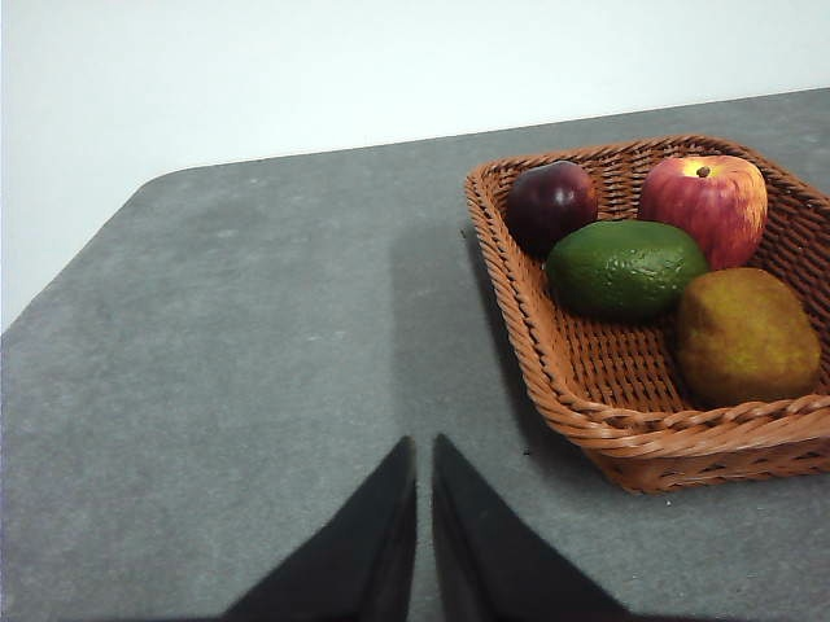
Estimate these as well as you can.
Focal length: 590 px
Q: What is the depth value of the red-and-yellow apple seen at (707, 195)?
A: 32.6 cm.
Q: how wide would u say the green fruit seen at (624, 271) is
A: 5.6 cm.
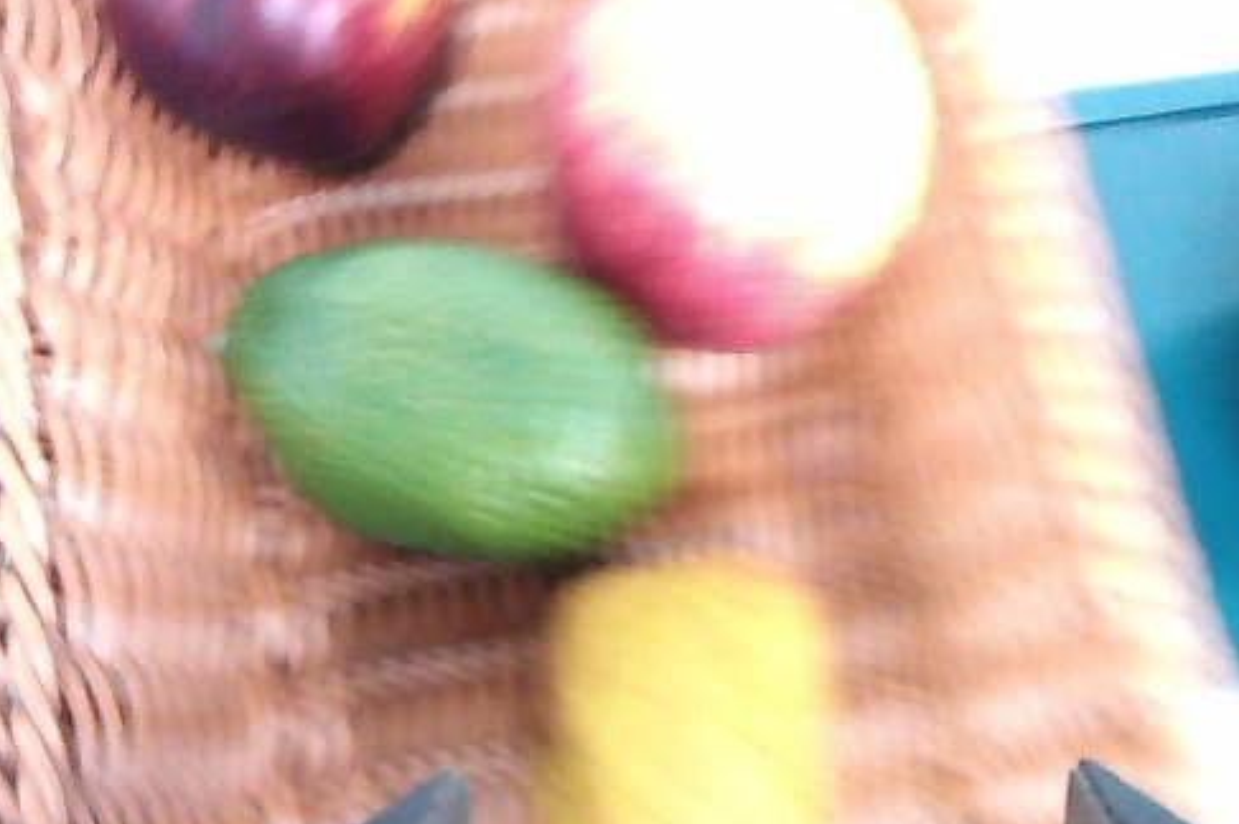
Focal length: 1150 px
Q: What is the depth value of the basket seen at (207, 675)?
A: 21.6 cm.
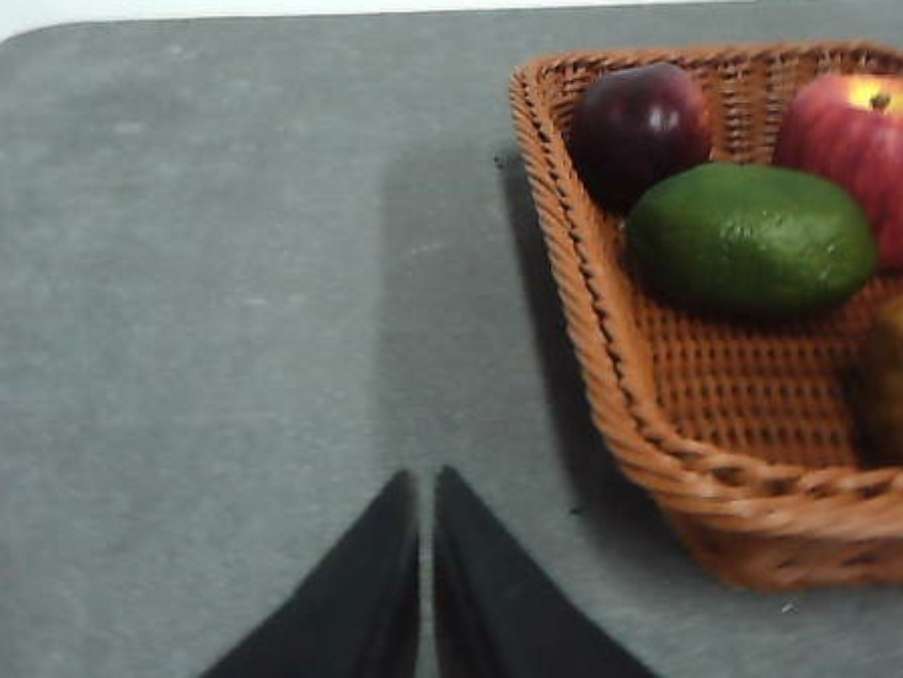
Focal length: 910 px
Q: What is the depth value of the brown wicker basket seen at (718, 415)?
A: 29.8 cm.
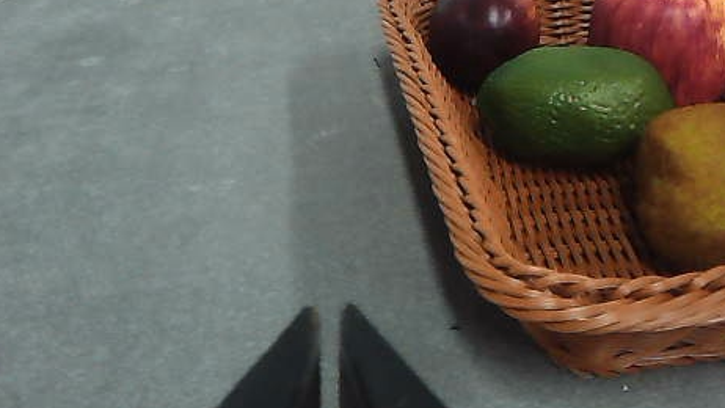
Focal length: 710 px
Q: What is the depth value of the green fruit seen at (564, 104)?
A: 31.1 cm.
